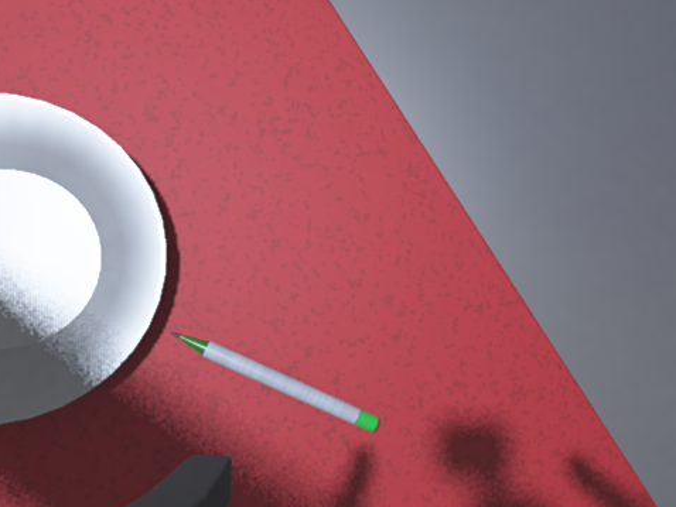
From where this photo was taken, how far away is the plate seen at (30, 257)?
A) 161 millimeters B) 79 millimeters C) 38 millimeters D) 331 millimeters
D
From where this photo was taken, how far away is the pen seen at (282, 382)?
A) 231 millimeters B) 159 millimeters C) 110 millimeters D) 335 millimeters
D
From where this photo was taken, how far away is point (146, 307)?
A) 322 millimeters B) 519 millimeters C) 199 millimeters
A
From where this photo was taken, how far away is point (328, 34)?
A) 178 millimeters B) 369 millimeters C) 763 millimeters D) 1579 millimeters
B
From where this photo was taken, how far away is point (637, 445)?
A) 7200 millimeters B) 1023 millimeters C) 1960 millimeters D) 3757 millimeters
B
